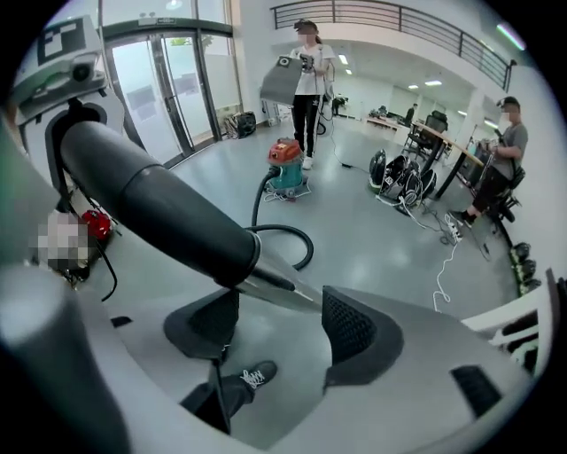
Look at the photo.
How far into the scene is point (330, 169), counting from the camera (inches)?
60.3 in
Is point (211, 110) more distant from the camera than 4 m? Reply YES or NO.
NO
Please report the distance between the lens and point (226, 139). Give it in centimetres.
274.3 cm
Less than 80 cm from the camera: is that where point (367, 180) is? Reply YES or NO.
NO
